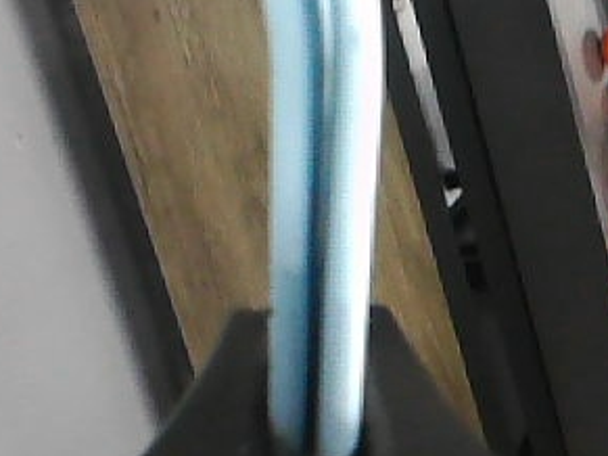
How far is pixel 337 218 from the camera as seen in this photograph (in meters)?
0.095

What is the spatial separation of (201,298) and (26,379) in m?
0.246

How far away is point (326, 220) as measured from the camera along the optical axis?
3.76 inches

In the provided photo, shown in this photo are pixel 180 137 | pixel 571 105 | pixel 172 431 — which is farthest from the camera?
pixel 180 137

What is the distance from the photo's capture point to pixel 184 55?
128.7 cm

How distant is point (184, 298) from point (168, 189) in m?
0.158

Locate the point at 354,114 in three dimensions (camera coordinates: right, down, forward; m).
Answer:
(0.005, -0.010, 0.093)

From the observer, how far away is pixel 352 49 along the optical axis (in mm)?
90

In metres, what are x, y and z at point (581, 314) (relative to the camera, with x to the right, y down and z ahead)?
(0.289, 0.089, 1.091)

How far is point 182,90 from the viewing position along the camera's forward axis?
130.6 centimetres

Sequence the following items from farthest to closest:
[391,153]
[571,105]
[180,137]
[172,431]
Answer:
[180,137]
[391,153]
[571,105]
[172,431]

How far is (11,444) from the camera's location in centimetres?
133.3

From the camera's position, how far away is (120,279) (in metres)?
1.540

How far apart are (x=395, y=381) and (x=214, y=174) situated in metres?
1.244

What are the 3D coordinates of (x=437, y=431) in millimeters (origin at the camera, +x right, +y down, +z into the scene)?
(11, 17, 91)

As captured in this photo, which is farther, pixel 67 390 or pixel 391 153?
pixel 67 390

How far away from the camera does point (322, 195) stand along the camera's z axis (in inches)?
3.73

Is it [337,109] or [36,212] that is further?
[36,212]

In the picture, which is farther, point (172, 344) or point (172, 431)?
point (172, 344)

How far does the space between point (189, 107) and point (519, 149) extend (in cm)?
45.2

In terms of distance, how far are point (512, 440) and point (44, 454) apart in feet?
1.948

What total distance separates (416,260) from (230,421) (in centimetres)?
115.3

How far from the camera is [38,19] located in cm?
145.3
